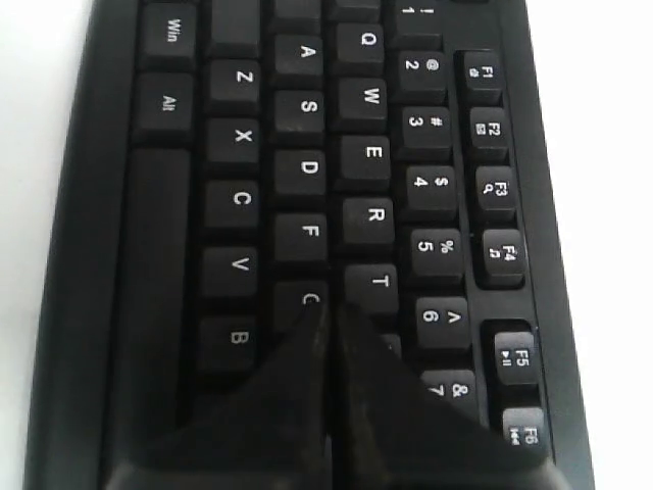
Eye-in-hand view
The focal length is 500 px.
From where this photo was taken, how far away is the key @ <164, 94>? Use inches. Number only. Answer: 5.8
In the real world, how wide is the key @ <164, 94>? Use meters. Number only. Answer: 0.016
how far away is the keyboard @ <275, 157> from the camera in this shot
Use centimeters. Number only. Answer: 14.5
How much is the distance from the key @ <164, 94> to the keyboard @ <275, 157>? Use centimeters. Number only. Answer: 3.8
